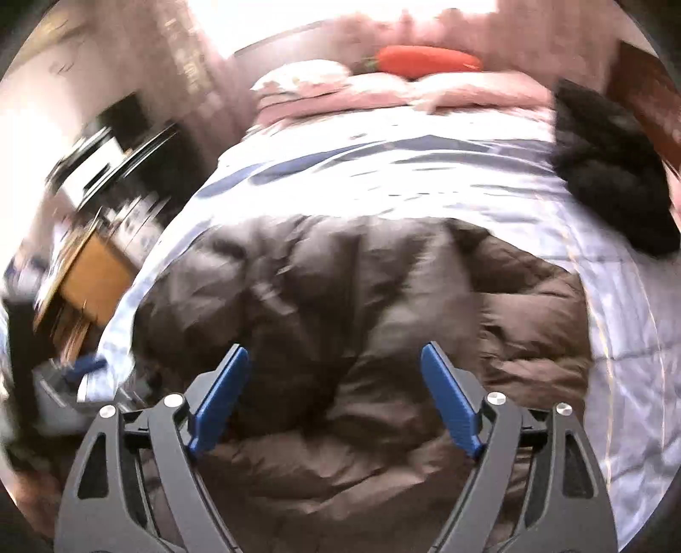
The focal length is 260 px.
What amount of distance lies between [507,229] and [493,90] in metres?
0.882

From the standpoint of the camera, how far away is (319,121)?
85.5 centimetres

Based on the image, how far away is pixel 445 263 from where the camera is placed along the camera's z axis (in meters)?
0.173

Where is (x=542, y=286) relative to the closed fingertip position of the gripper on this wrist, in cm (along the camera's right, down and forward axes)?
(19.5, -2.9, 6.5)

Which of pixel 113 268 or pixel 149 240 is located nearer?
pixel 113 268

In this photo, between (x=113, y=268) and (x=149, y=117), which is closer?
(x=113, y=268)

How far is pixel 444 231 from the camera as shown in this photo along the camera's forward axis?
19.4 centimetres

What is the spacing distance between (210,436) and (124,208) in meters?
1.600

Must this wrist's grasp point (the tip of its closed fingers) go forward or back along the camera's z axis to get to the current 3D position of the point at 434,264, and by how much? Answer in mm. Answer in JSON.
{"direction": "forward", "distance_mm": 42}

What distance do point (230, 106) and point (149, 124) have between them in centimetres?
78.0

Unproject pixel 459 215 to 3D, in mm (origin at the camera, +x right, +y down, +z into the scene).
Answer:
(180, -93, 349)

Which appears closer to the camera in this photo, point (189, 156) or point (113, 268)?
point (113, 268)

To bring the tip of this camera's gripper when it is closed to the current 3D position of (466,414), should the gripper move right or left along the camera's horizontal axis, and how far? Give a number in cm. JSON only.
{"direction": "right", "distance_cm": 3.9}

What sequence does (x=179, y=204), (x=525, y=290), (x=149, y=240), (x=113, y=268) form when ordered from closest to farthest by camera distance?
(x=525, y=290) < (x=113, y=268) < (x=149, y=240) < (x=179, y=204)

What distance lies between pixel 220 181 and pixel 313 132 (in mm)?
348

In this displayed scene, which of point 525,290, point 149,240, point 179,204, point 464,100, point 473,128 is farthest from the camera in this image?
point 179,204

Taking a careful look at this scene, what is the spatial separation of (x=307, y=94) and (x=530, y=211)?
100.8 centimetres

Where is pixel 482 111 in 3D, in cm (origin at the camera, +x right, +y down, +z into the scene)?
(50.8, -58.4, 67.3)

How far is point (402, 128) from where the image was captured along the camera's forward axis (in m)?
0.612

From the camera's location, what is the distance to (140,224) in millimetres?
1200

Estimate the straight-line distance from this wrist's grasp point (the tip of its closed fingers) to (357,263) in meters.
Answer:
0.076

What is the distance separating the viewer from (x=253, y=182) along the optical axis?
22.80 inches

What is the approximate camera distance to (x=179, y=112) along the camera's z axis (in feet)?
4.079

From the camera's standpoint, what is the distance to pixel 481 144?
0.488m

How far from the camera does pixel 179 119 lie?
1293 millimetres

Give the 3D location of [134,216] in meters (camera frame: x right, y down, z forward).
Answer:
(-1.177, -0.362, 1.150)

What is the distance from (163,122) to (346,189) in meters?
1.868
